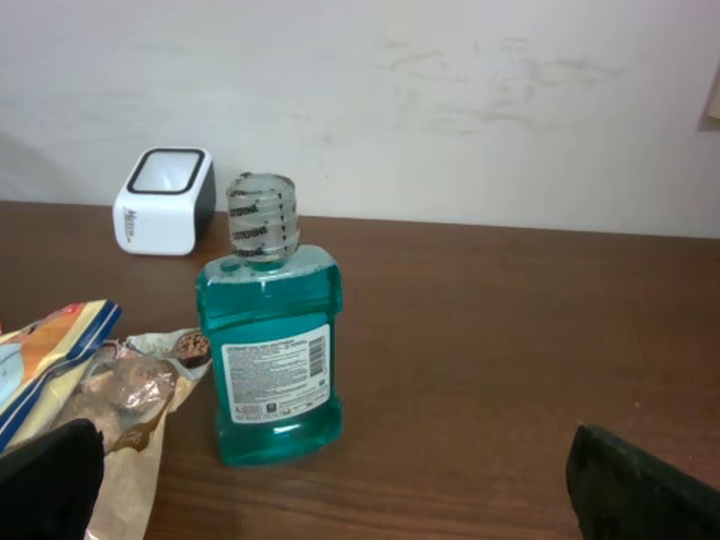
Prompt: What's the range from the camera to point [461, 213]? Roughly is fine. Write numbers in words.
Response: six hundred twenty-two millimetres

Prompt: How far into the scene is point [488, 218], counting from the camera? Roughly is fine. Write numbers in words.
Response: six hundred twenty-one millimetres

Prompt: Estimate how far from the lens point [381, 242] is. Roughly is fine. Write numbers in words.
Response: five hundred sixty-eight millimetres

